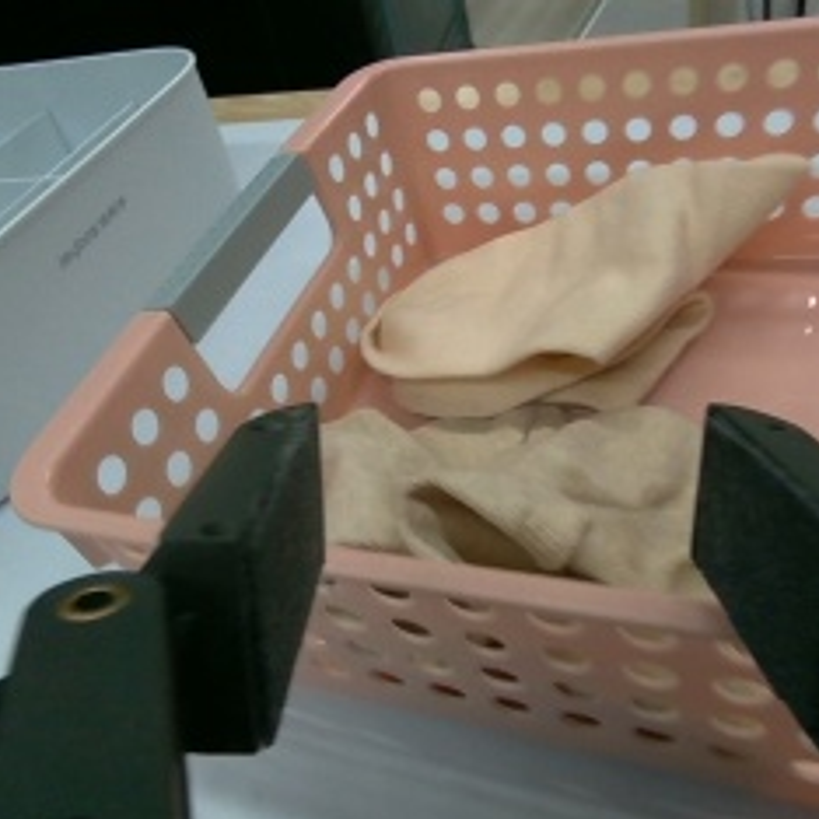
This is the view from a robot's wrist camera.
The true length of the cloth @ (568, 306), not its pixel size, is 123 mm.
